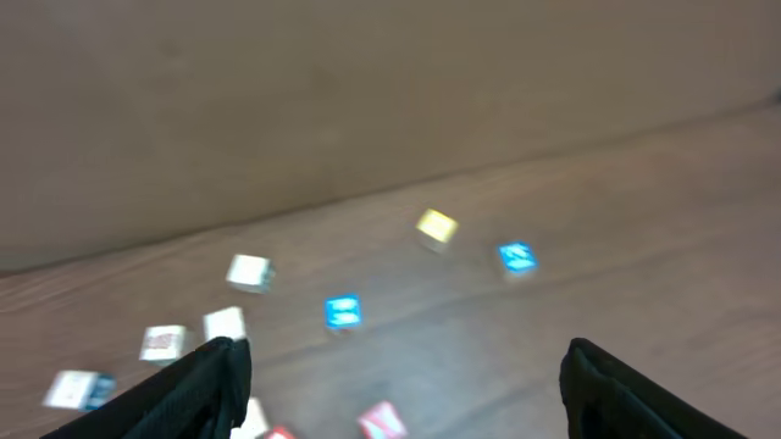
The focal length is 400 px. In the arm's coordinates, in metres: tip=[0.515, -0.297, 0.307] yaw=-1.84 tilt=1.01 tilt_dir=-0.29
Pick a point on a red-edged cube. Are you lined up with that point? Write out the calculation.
Red-edged cube: pixel (381, 421)
Going straight down, the gripper lands at: (374, 437)
Error right in the picture ≈ 0.005 m
Error up in the picture ≈ 0.011 m
Picture right, in the arm's axes = (cos(yaw), sin(yaw)) = (cos(-1.84), sin(-1.84)) = (-0.266, -0.964)
Picture up, in the arm's axes = (-sin(yaw), cos(yaw)) = (0.964, -0.266)
Move = error right · picture right + error up · picture up = 0.005 · (-0.266, -0.964) + 0.011 · (0.964, -0.266) = (0.009, -0.008) m
Target = tip + move = (0.515, -0.297) + (0.009, -0.008) = (0.524, -0.305) m
Distance to move = √(0.009² + (-0.008)²) = 0.012 m
Lined up (within 0.02 m)? 0.012 < 0.02, so yes
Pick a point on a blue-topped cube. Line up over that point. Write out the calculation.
Blue-topped cube: pixel (343, 305)
Going straight down, the gripper lands at: (374, 437)
Error right in the picture ≈ -0.034 m
Error up in the picture ≈ 0.113 m
Picture right, in the arm's axes = (cos(yaw), sin(yaw)) = (cos(-1.84), sin(-1.84)) = (-0.266, -0.964)
Picture up, in the arm's axes = (-sin(yaw), cos(yaw)) = (0.964, -0.266)
Move = error right · picture right + error up · picture up = -0.034 · (-0.266, -0.964) + 0.113 · (0.964, -0.266) = (0.118, 0.003) m
Target = tip + move = (0.515, -0.297) + (0.118, 0.003) = (0.633, -0.294) m
Distance to move = √(0.118² + 0.003²) = 0.118 m
Lined up already (within 0.02 m)? 0.118 ≥ 0.02, so no
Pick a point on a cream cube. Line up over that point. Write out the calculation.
Cream cube: pixel (250, 272)
Going straight down, the gripper lands at: (374, 437)
Error right in the picture ≈ -0.133 m
Error up in the picture ≈ 0.147 m
Picture right, in the arm's axes = (cos(yaw), sin(yaw)) = (cos(-1.84), sin(-1.84)) = (-0.266, -0.964)
Picture up, in the arm's axes = (-sin(yaw), cos(yaw)) = (0.964, -0.266)
Move = error right · picture right + error up · picture up = -0.133 · (-0.266, -0.964) + 0.147 · (0.964, -0.266) = (0.177, 0.089) m
Target = tip + move = (0.515, -0.297) + (0.177, 0.089) = (0.692, -0.208) m
Distance to move = √(0.177² + 0.089²) = 0.198 m
Lined up already (within 0.02 m)? 0.198 ≥ 0.02, so no
